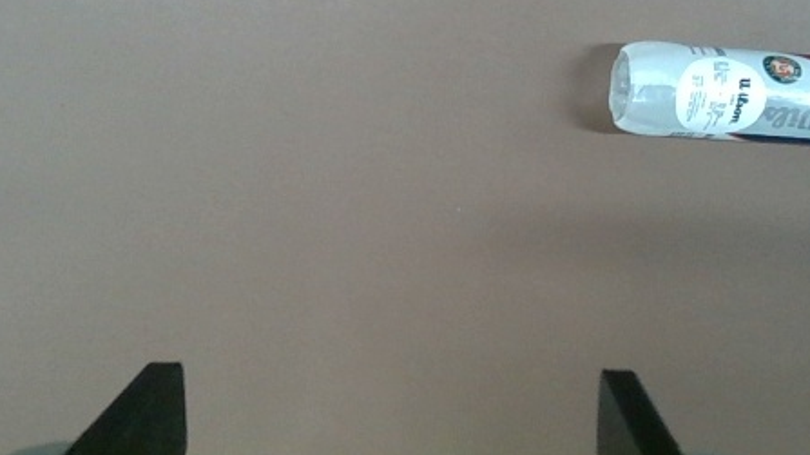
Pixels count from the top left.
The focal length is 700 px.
To face the can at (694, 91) head-on, the hand should translate 20 cm to the right and 7 cm up.
